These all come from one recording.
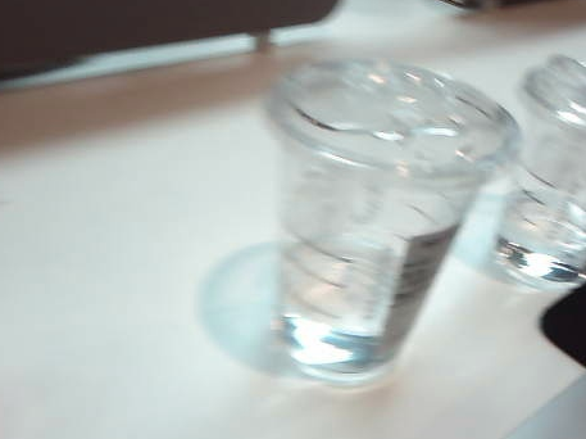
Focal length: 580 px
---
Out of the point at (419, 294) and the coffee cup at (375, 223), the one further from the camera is the point at (419, 294).
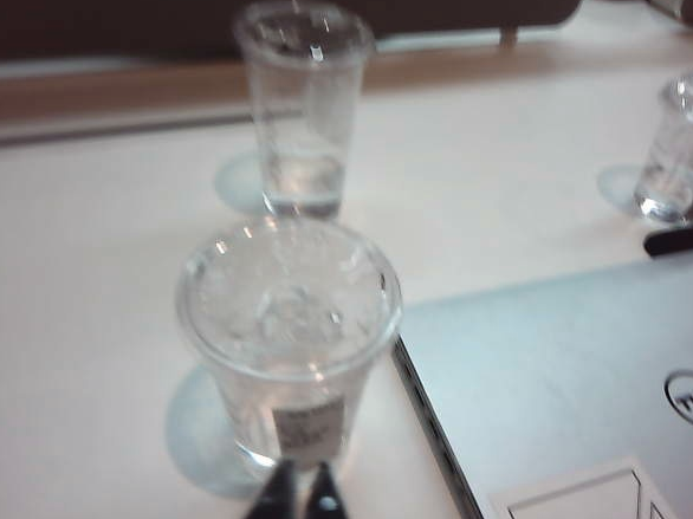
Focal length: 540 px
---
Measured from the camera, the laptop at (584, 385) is 327mm away.
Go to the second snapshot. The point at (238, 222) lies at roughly 447mm from the camera.
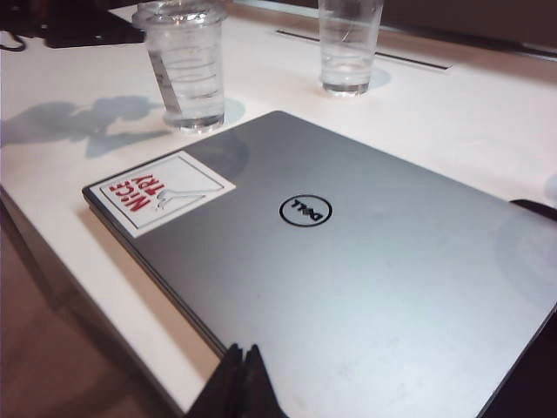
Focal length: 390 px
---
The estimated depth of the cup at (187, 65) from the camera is 405mm.
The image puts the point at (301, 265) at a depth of 251mm.
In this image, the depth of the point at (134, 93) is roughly 558mm.
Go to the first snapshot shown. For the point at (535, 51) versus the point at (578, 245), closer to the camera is the point at (578, 245).
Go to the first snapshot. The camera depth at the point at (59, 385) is 248mm.
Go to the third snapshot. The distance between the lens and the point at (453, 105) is 491mm.
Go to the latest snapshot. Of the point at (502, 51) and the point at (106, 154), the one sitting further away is the point at (502, 51).
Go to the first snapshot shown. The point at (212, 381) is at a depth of 258mm.
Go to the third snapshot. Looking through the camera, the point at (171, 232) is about 283mm away.
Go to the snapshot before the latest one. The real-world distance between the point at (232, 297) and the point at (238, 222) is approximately 238mm.
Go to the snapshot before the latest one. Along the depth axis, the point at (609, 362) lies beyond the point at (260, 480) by 49mm.
